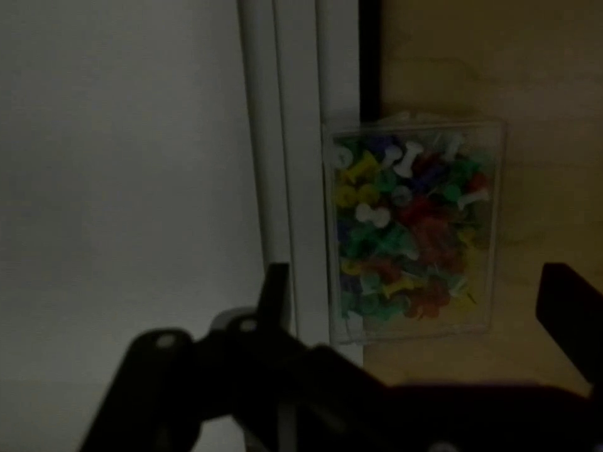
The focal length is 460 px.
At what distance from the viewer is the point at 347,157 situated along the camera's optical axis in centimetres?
19.9

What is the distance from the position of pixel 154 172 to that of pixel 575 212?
0.187 metres

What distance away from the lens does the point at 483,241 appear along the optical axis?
0.208 meters

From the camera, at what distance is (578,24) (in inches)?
6.75

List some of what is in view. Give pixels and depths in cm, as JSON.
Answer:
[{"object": "drawer", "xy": [599, 157], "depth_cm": 18.6}]

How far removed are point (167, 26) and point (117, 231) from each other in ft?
0.317

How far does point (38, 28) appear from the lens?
19.7 cm

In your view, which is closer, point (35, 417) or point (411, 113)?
point (411, 113)

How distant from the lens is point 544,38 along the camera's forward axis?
176 mm

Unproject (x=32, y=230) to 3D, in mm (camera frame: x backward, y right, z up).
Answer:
(-234, -132, -2)

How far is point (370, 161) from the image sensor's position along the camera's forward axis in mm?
197

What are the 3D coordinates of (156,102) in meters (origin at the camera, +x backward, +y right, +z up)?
(-0.198, -0.061, 0.052)

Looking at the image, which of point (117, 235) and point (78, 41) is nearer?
point (78, 41)

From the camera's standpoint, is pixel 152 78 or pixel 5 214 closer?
pixel 152 78

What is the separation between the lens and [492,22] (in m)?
0.178

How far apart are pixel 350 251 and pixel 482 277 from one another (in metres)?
0.065

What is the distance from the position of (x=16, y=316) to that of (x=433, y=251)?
0.727 ft

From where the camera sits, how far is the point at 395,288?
22.1 centimetres
